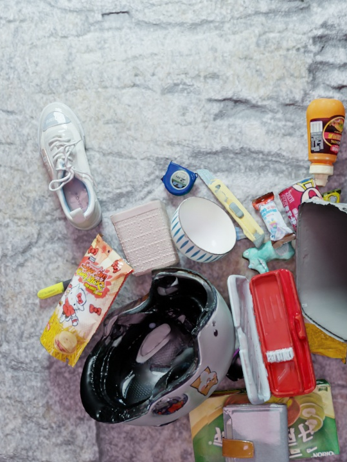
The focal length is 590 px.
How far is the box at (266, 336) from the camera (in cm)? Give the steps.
Edge pixels: (260, 273), (284, 397)
Real size across the line of sight ≈ 19.8 cm
Size in pixels = √((284 − 260)² + (397 − 273)²) = 126 px
Depth = focal length × real size ÷ size in pixels = 590 × 19.8 ÷ 126 = 92.7 cm
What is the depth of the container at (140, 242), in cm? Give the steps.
Edge pixels: (135, 206), (157, 269)
Real size across the line of sight ≈ 11.4 cm
Size in pixels = √((157 − 135)² + (269 − 206)²) = 67 px
Depth = focal length × real size ÷ size in pixels = 590 × 11.4 ÷ 67 = 100.4 cm
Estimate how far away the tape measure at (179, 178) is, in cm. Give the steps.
Edge pixels: (164, 174), (192, 188)
Real size across the line of sight ≈ 5.6 cm
Size in pixels = √((192 − 164)² + (188 − 174)²) = 31 px
Depth = focal length × real size ÷ size in pixels = 590 × 5.6 ÷ 31 = 106.6 cm
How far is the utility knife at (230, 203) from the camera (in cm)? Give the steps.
Edge pixels: (203, 168), (263, 243)
Real size across the line of sight ≈ 16.9 cm
Size in pixels = √((263 − 203)² + (243 − 168)²) = 96 px
Depth = focal length × real size ÷ size in pixels = 590 × 16.9 ÷ 96 = 103.9 cm
